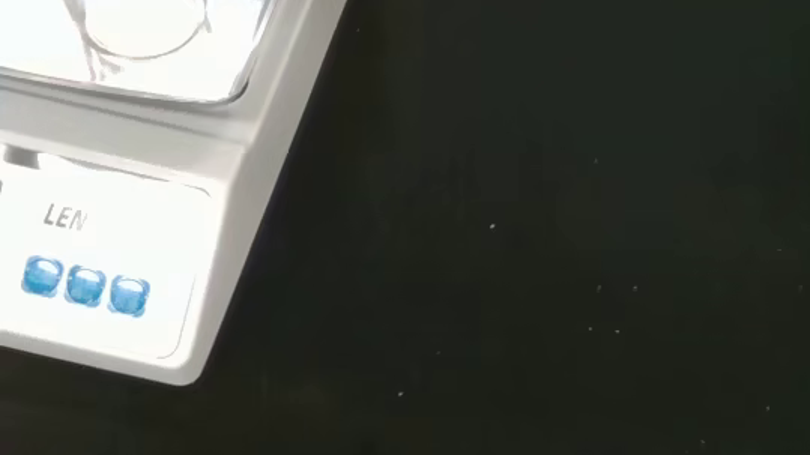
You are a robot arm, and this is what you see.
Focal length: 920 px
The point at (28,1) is 72 mm above the table.
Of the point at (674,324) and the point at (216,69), the point at (216,69) is higher.
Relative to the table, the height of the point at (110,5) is 92 mm.
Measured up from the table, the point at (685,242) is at 0 mm.
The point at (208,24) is 72 mm above the table.
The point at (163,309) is 31 mm above the table.
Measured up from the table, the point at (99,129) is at 57 mm.
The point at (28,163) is 50 mm above the table.
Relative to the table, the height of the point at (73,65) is 73 mm.
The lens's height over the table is 353 mm.
